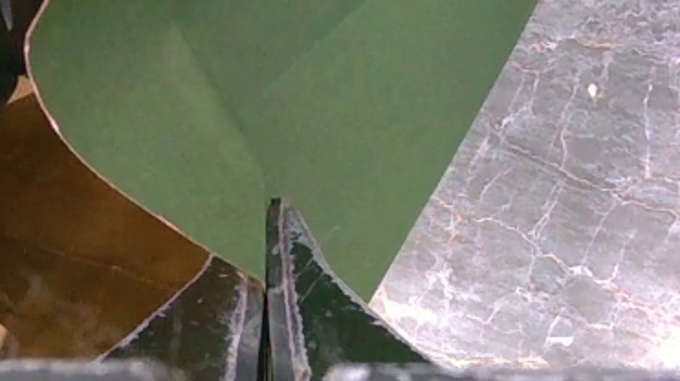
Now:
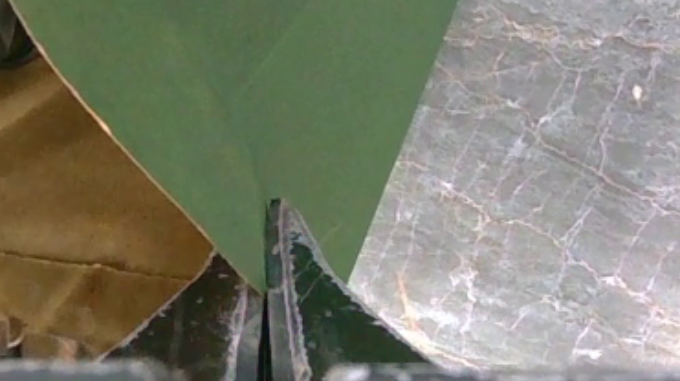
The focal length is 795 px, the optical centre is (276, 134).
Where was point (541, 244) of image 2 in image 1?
[511, 239]
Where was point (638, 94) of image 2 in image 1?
[594, 92]
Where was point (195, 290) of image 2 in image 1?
on the gripper
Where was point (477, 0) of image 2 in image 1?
hidden
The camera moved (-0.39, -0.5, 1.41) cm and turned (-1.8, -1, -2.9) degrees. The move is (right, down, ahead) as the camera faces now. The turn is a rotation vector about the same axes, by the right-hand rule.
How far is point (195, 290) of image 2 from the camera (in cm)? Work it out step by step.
Match in image 1: it moves with the camera, so can't triangulate
Depth ≈ 10.2 cm
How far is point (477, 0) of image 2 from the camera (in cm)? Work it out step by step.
Match in image 1: hidden, so can't triangulate
Depth ≈ 31.8 cm
